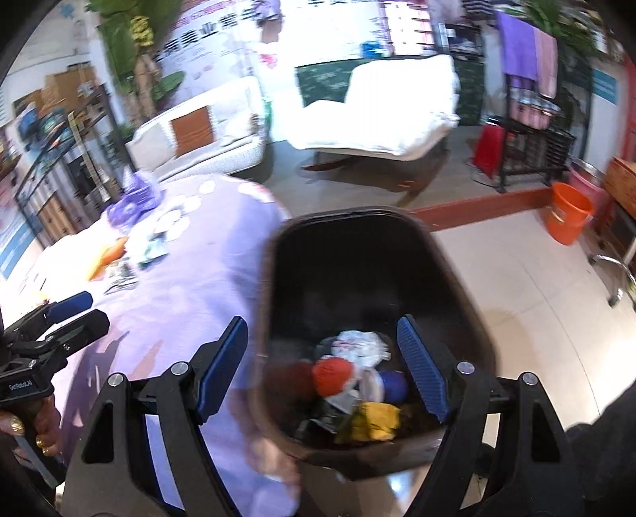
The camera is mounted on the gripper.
| closest between the surface at (240, 146) and the surface at (131, 249) | The surface at (131, 249). |
| distance between the surface at (148, 104) and the surface at (131, 249) | 227.3 cm. |
| the surface at (261, 286) distance from the surface at (514, 266) | 114.9 cm. |
| Distance (the surface at (386, 324), the surface at (346, 126)) | 97.4 cm. |
